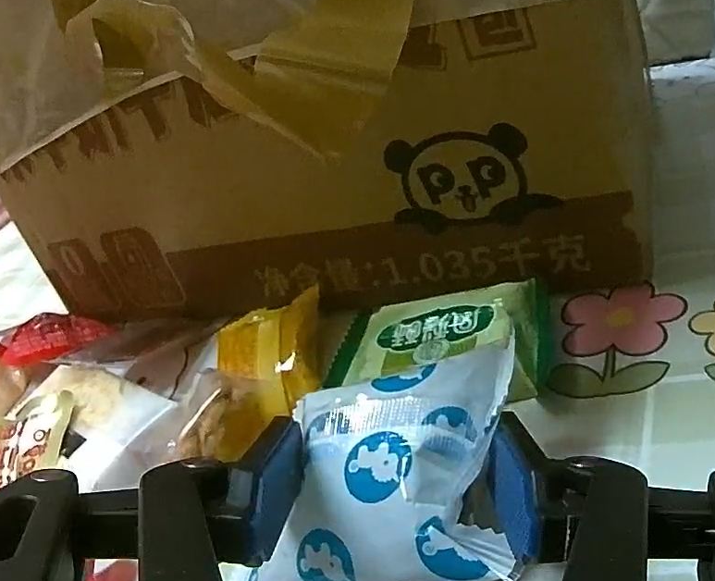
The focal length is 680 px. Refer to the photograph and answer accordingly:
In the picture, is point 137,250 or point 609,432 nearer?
point 609,432

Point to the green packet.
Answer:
(448, 340)

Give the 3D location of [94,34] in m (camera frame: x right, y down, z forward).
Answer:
(-0.101, -0.096, 0.236)

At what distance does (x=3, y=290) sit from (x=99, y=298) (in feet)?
0.632

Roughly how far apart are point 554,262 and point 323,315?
9.7 cm

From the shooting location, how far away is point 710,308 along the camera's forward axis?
20.1 centimetres

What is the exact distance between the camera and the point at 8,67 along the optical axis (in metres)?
0.259

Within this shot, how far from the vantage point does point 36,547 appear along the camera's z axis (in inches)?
2.76

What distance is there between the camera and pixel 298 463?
0.406ft

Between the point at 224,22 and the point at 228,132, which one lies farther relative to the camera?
the point at 228,132

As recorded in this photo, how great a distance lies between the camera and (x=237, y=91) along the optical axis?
0.162 metres

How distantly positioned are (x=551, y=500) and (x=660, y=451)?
90 mm

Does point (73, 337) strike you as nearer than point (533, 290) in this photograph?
No

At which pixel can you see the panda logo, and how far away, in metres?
(473, 178), 0.222 metres

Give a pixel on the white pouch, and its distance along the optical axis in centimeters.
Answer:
[398,484], 11.7 centimeters

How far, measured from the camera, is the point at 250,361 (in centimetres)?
23.7

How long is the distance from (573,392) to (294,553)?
0.107 m

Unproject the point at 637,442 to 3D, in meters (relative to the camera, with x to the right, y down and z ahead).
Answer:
(0.075, 0.042, 0.172)

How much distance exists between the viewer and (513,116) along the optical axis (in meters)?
0.203

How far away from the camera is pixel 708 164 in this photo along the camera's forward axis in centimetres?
27.0
